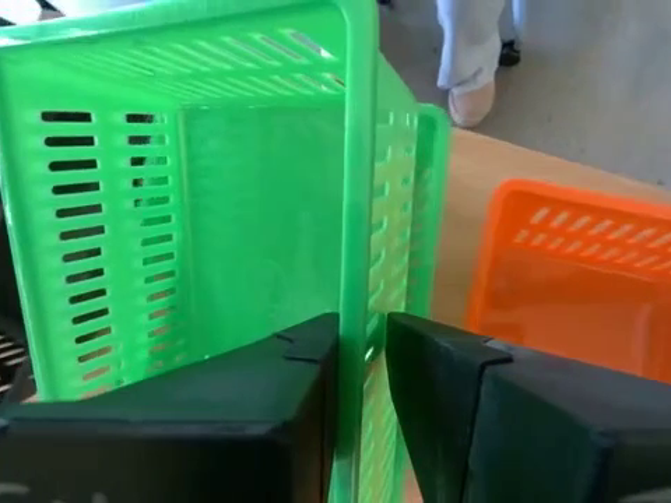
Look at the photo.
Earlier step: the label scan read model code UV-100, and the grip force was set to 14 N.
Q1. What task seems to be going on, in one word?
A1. Grasping

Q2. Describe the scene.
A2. A dark two-fingered gripper holds the rim of a bright green plastic basket with slotted sides. An orange basket sits to the right on a light brown surface. Part of a person's leg and shoe can be seen on the floor in the background.

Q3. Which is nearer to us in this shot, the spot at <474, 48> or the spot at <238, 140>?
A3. The nearer one is the spot at <238, 140>.

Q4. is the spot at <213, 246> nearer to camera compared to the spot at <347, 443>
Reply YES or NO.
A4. NO

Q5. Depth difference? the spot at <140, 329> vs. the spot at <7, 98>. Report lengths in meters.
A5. Roughly 0.048 m farther from the camera.

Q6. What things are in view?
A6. Green basket, orange basket, gripper fingers, brown surface, person's leg and shoe, floor

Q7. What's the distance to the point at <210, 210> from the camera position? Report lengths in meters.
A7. I'd estimate 0.196 m.

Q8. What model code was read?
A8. The model code read was UV-100.

